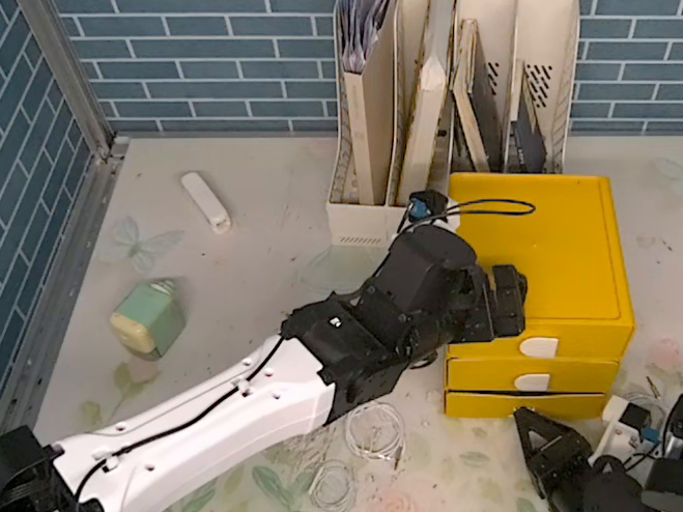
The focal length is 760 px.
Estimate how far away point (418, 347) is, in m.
0.635
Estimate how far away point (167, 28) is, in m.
1.117
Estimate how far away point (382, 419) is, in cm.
92.6
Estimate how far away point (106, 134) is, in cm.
125.0
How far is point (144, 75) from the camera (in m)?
1.179
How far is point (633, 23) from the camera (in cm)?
111.6
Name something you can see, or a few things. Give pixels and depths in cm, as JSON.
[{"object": "white rectangular small device", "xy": [218, 219], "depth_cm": 109.5}]
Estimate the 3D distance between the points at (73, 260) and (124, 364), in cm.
23.4
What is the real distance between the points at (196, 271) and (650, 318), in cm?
63.1
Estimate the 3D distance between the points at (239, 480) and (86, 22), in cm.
68.7
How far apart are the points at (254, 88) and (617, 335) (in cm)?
71.4
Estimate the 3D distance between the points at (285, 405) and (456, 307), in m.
0.222
